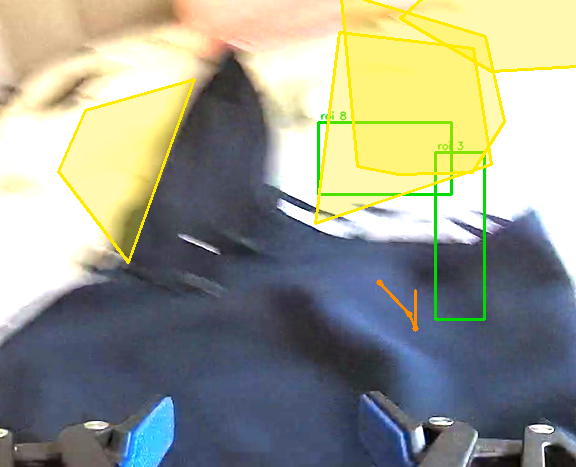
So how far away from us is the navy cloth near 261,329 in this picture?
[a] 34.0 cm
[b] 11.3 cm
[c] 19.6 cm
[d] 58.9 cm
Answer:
[a] 34.0 cm
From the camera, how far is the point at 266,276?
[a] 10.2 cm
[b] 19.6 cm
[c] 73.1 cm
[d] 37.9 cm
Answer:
[d] 37.9 cm
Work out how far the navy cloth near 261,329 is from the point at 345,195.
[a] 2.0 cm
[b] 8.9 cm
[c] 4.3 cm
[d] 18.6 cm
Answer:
[d] 18.6 cm
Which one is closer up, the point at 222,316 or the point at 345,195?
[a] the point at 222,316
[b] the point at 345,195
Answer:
[a] the point at 222,316
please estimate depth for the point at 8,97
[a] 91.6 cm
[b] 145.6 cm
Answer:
[b] 145.6 cm
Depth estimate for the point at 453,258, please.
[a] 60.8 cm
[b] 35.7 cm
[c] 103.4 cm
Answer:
[b] 35.7 cm
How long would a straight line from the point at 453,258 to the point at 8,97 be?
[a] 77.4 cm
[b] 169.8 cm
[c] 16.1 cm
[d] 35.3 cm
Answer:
[b] 169.8 cm
